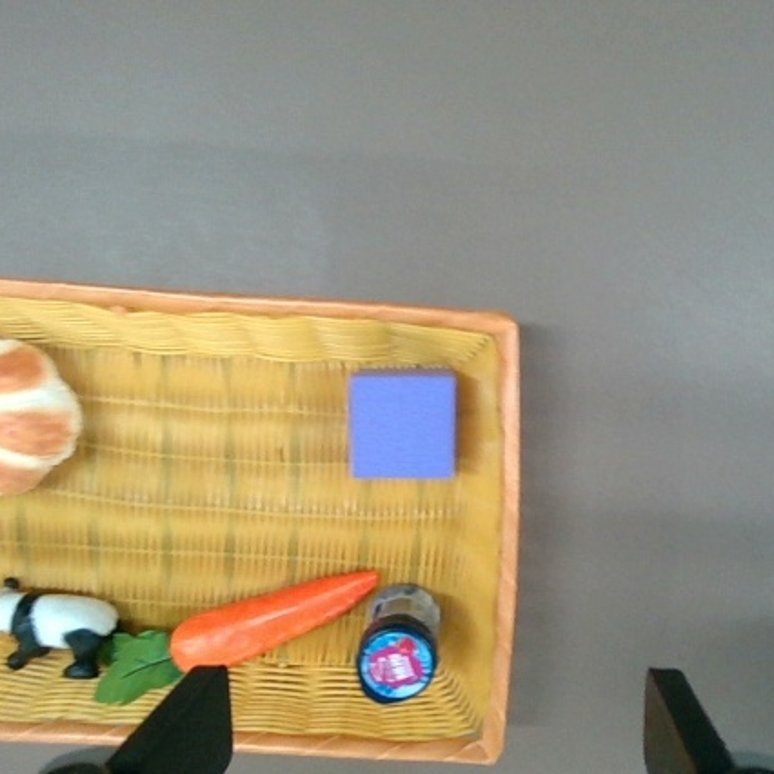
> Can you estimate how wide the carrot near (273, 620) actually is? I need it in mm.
35 mm
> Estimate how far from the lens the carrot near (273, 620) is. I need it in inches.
Close to 18.3 in.
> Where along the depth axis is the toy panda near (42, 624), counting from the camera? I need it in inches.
Looks like 17.9 in.
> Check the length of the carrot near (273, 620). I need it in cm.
Estimated 13.3 cm.
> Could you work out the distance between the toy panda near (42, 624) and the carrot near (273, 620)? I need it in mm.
Best guess: 149 mm.
